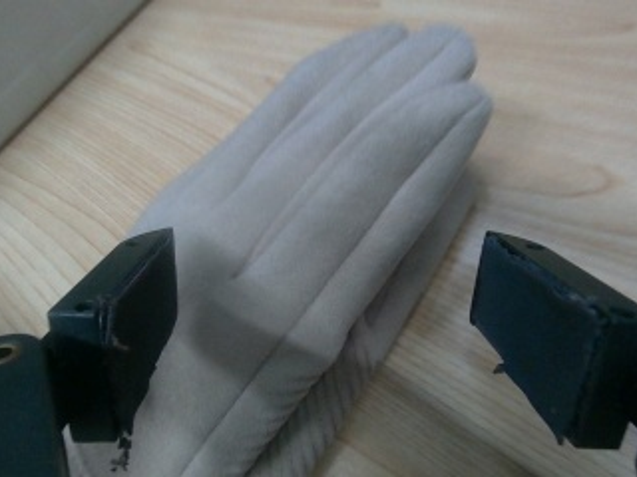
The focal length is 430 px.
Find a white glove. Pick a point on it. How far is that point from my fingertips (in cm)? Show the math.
Where the fingertips would meet: at (316, 263), depth ≈ 11.2 cm
White glove: at (301, 209), depth ≈ 9.2 cm
Forward = object depth - fingertip depth = 9.2 - 11.2 = -2.0 cm
Right of the fingertips ≈ -0.5 cm
Down from the fingertips ≈ -1.3 cm
Total distance = √(forward² + right² + down²) = √((-2.0)² + (-0.5)² + (-1.3)²) = 2.4 cm
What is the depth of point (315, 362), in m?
0.087
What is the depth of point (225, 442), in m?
0.086
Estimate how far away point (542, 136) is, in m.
0.136
